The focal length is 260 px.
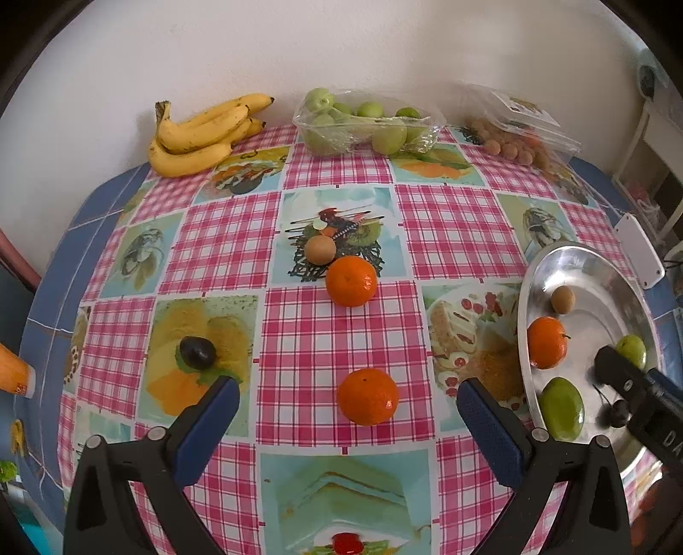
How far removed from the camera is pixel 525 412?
6.04 inches

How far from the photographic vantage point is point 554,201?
0.258 meters

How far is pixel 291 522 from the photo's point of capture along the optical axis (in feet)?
0.415

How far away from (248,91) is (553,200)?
492mm

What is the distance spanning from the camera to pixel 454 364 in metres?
0.177

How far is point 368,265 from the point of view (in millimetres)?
186

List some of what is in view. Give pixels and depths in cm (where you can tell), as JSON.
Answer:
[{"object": "loose mandarin", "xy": [368, 396], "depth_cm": 14.3}, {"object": "brown longan", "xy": [320, 250], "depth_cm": 20.7}, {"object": "dark cherry", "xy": [197, 352], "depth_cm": 16.7}, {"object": "bowl", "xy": [598, 265]}]

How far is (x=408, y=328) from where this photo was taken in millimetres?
192

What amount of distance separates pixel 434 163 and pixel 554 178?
224 millimetres

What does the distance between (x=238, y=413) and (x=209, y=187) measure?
11.03 inches

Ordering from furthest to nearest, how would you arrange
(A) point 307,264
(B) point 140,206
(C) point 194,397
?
(B) point 140,206 > (A) point 307,264 > (C) point 194,397

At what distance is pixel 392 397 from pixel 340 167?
0.259 m

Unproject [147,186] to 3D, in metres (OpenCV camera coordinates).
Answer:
(-0.344, -0.198, 0.324)

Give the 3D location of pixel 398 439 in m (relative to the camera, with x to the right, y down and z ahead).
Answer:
(0.035, 0.092, 0.155)

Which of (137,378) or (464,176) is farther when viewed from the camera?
(464,176)

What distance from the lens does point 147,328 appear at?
7.85 inches

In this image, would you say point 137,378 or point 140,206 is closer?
point 137,378

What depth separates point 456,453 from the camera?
14.6 centimetres
